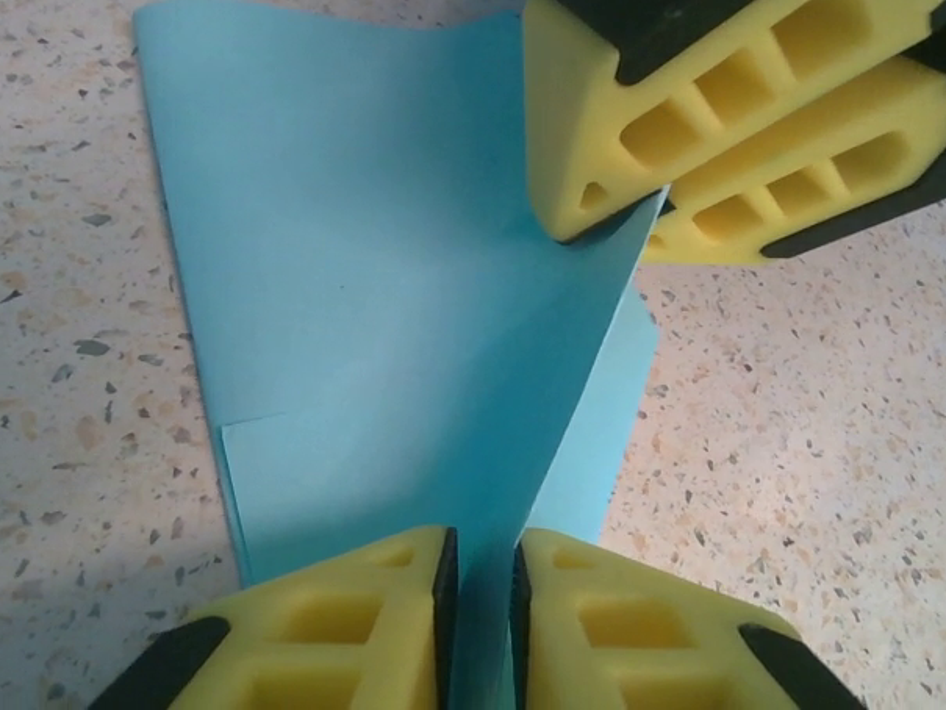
how far till the fingertips are even with the paper @ (368, 272)
Answer in m.
roughly 0.049 m
pointing at the paper @ (368, 272): required horizontal and vertical move
Answer in m.
0.024 m to the left, 0.027 m up
